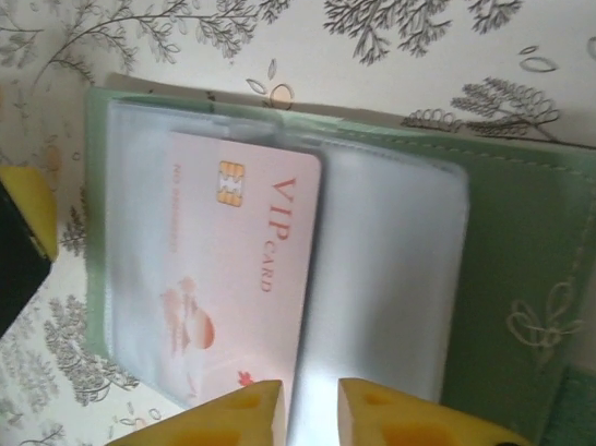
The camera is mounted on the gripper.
(1) The credit card at (233, 269) and the opened card holder at (511, 269): which one is nearer to the camera?
Solution: opened card holder
(2) From this vantage point, how far off is the surface at (474, 45)? (Unit: mm)
Solution: 88
(3) Say which is nearer to the lens: the surface at (167, 368) or the surface at (388, 370).
Solution: surface at (388, 370)
